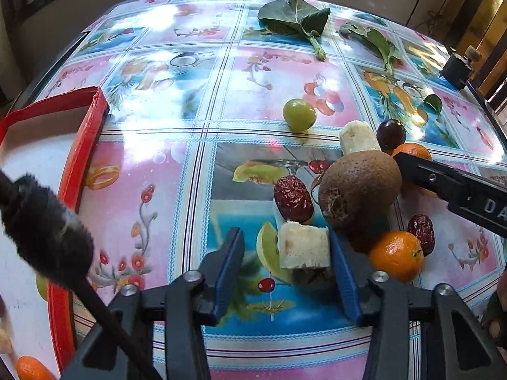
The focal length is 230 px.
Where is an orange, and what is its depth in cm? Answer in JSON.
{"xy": [398, 255], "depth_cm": 10.5}
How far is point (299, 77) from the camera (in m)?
0.214
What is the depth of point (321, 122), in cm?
18.4
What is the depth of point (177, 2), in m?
0.279
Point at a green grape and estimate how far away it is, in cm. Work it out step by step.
Location: (298, 111)
Endpoints: (287, 101), (309, 127)
Apparent span = sqrt((309 - 287)**2 + (127 - 101)**2) = 34 px
Real span ~ 2.6 cm
Distance = focal length * real span / apparent span = 230 * 2.6 / 34 = 17.6 cm
